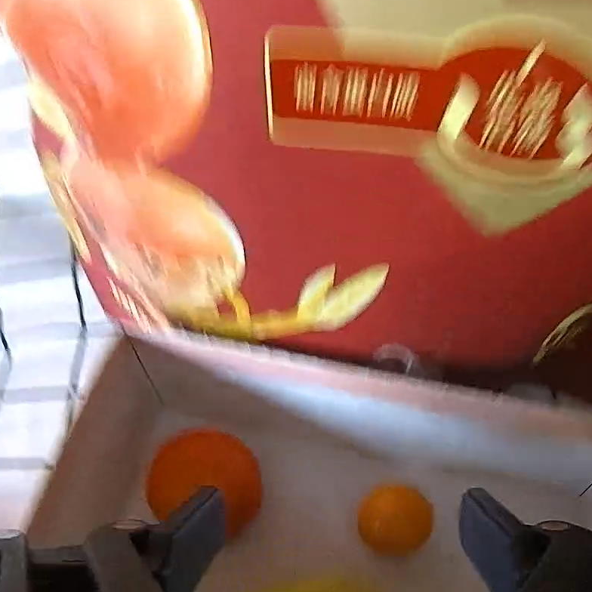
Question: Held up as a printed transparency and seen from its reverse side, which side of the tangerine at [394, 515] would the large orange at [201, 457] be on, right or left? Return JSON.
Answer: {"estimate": "right"}

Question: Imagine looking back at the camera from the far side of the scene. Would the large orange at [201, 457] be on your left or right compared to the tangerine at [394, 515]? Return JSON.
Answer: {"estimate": "right"}

